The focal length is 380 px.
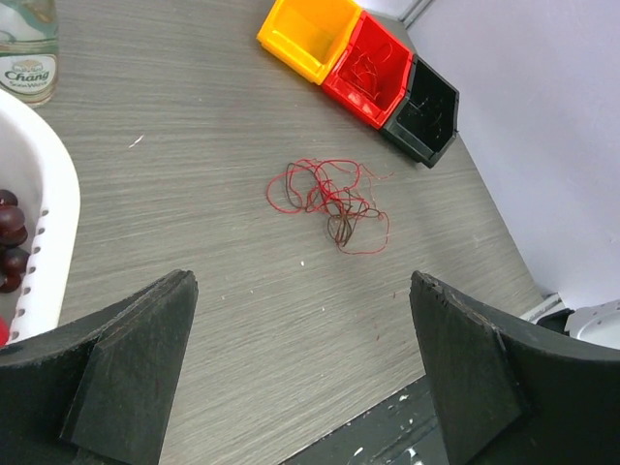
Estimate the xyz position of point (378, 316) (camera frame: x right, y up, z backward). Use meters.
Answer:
(0.090, -0.109, -0.509)

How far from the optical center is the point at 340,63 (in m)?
0.596

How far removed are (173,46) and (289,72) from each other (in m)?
0.181

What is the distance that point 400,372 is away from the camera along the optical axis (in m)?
0.491

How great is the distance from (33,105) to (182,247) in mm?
202

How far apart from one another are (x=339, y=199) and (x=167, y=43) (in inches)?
12.41

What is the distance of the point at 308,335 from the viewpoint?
44.2 cm

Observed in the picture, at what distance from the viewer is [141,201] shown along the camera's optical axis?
15.83 inches

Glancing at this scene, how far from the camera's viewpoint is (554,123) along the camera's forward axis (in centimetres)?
72.5

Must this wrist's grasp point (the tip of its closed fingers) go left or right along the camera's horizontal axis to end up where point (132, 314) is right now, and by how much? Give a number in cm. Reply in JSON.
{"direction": "left", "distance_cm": 4.3}

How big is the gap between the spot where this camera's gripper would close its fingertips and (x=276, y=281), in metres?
0.304

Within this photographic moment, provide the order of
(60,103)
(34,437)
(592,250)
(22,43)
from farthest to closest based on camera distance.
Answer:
(592,250)
(60,103)
(22,43)
(34,437)

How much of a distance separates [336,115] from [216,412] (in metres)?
0.475

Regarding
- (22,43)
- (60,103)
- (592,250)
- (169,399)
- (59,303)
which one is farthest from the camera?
(592,250)

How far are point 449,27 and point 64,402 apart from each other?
3.321ft

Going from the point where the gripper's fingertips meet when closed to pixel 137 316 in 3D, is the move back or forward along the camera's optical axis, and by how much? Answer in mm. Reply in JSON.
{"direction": "back", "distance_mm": 52}

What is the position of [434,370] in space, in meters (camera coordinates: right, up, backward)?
(0.040, -0.044, -0.123)

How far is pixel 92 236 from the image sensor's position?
0.363 meters

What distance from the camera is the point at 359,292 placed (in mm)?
508

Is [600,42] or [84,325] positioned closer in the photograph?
[84,325]

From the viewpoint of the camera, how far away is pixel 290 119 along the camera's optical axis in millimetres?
568

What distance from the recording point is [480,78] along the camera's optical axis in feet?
2.710

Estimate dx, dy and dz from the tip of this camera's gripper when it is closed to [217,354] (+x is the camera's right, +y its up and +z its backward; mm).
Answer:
(-91, -102, -232)

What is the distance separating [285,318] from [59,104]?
334mm

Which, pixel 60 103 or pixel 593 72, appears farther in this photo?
pixel 593 72

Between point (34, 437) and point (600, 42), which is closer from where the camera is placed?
point (34, 437)

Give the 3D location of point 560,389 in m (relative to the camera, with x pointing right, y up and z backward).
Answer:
(0.041, -0.026, -0.062)
